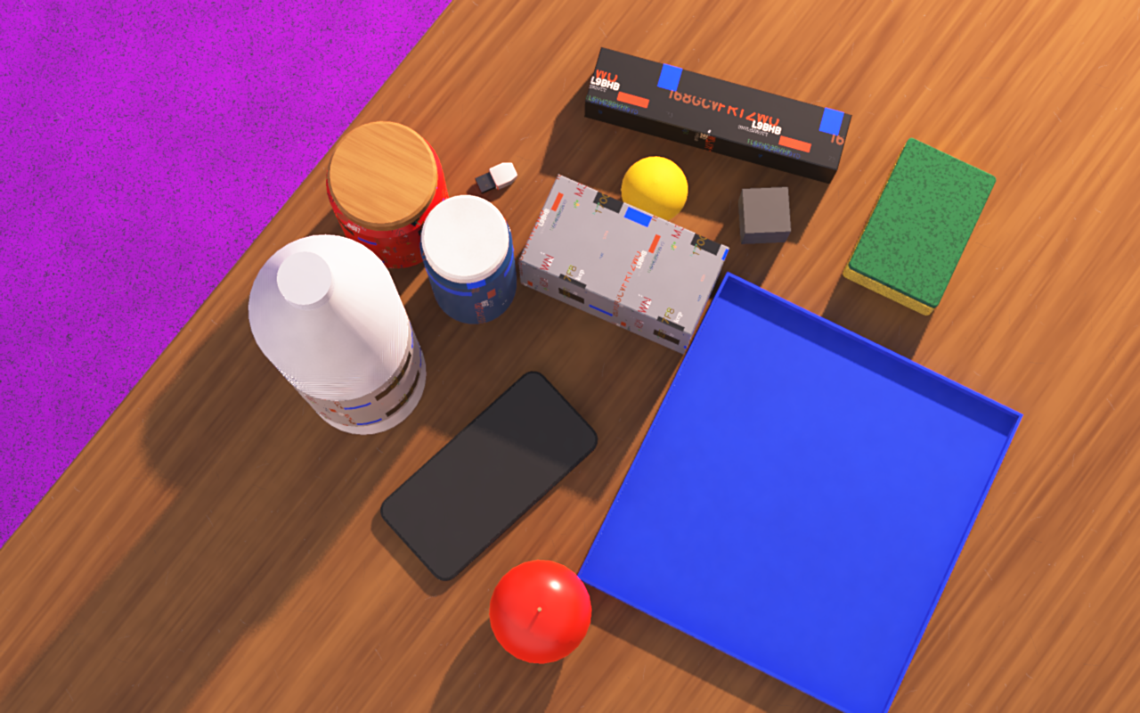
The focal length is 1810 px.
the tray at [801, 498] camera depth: 1.3 m
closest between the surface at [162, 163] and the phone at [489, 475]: The phone at [489, 475]
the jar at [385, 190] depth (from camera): 1.2 m
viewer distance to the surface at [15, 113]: 2.0 m
